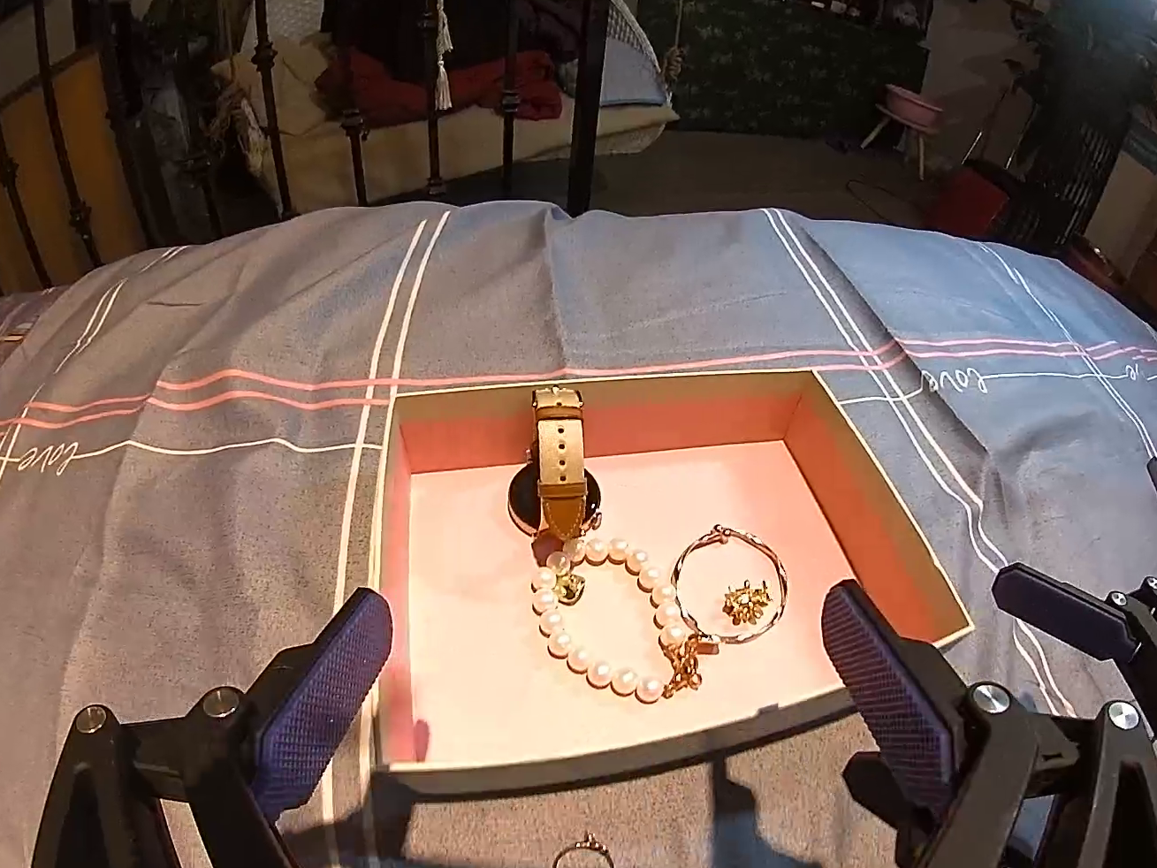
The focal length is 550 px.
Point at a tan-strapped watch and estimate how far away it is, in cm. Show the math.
Location: (561, 471)
Edges: (548, 530), (573, 390)
Span in pixels = sqrt((573 - 548)^2 + (530 - 390)^2) = 142 px
Real span ≈ 5.4 cm
Distance = focal length * real span / span in pixels = 550 * 5.4 / 142 = 20.9 cm
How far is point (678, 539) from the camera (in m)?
0.234
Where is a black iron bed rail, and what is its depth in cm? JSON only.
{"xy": [592, 60], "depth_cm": 65.8}
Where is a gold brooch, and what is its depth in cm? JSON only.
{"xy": [747, 601], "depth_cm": 21.2}
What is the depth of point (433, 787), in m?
0.136
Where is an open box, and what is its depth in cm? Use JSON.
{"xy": [610, 763], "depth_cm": 14.1}
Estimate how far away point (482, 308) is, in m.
0.325
